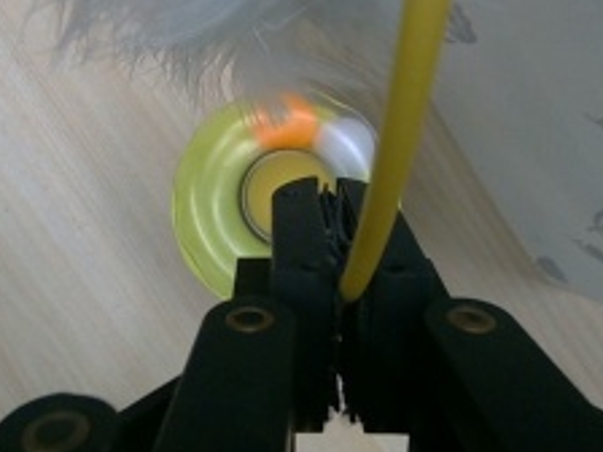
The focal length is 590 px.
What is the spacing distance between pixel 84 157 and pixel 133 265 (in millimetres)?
62

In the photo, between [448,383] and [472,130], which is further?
[472,130]

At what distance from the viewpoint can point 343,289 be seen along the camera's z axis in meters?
0.087

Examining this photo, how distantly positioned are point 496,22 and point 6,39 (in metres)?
0.238

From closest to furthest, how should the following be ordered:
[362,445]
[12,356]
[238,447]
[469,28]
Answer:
[238,447]
[469,28]
[12,356]
[362,445]

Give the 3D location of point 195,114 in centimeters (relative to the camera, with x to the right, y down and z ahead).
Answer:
(-5.6, -5.9, 30.4)

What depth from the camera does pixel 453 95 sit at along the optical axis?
28.1 cm

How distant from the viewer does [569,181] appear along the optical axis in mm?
232

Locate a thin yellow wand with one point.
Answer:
(407, 71)

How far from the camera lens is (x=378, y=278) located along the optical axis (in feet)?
0.269

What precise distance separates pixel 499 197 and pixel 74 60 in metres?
0.232

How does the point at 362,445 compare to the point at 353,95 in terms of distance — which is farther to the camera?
the point at 362,445

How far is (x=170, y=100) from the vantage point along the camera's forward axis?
30.2cm

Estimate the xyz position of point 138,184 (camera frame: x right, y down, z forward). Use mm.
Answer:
(-86, -22, 305)

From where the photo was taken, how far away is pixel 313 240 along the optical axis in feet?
0.305

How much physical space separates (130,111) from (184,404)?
264 millimetres

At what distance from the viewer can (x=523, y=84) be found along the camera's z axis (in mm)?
216

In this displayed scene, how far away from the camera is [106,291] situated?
0.310m
